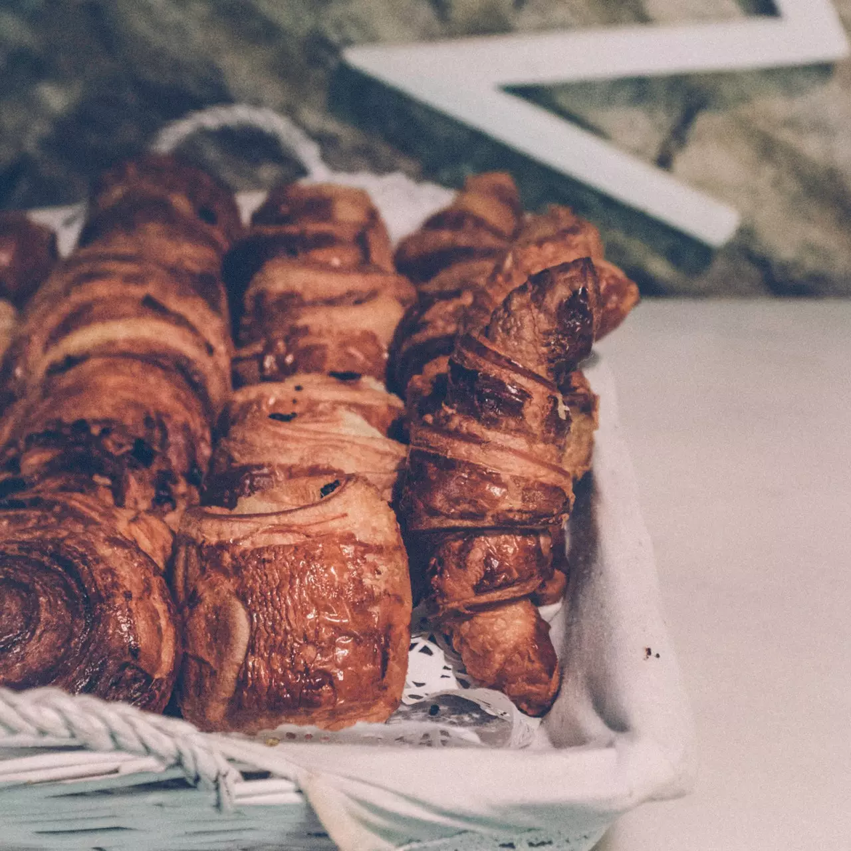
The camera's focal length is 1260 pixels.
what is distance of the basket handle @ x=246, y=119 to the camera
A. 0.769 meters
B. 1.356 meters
A

